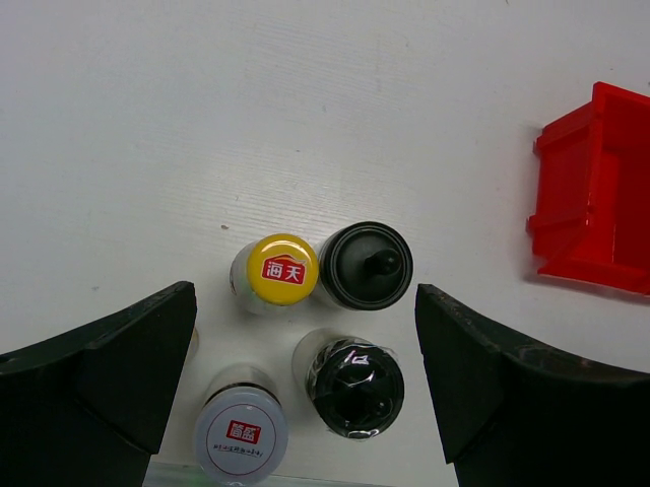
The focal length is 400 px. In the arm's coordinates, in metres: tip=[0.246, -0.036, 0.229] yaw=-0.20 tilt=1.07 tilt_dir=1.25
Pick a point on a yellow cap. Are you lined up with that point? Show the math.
Yellow cap: at (282, 268)
Going straight down, the gripper lands at: (291, 295)
Offset right in the image ≈ -0.004 m
Offset up in the image ≈ 0.011 m
Image right, in the arm's axes = (cos(yaw), sin(yaw)) = (cos(-0.20), sin(-0.20)) = (0.980, -0.199)
Image up, in the arm's axes = (-sin(yaw), cos(yaw)) = (0.199, 0.980)
Move = offset right × image right + offset up × image up = -0.004 × (0.980, -0.199) + 0.011 × (0.199, 0.980) = (-0.002, 0.012) m
New position = tip + move = (0.246, -0.036) + (-0.002, 0.012) = (0.244, -0.024) m
Length of the move = √((-0.002)² + 0.012²) = 0.012 m
Lined up (within 0.02 m)? 0.012 < 0.02, so yes
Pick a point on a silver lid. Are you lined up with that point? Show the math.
Silver lid: at (242, 437)
Going straight down, the gripper lands at: (291, 295)
Offset right in the image ≈ -0.016 m
Offset up in the image ≈ -0.087 m
Image right, in the arm's axes = (cos(yaw), sin(yaw)) = (cos(-0.20), sin(-0.20)) = (0.980, -0.199)
Image up, in the arm's axes = (-sin(yaw), cos(yaw)) = (0.199, 0.980)
Move = offset right × image right + offset up × image up = -0.016 × (0.980, -0.199) + (-0.087) × (0.199, 0.980) = (-0.033, -0.082) m
New position = tip + move = (0.246, -0.036) + (-0.033, -0.082) = (0.213, -0.118) m
Length of the move = √((-0.033)² + (-0.082)²) = 0.088 m
Lined up (within 0.02 m)? 0.088 ≥ 0.02, so no
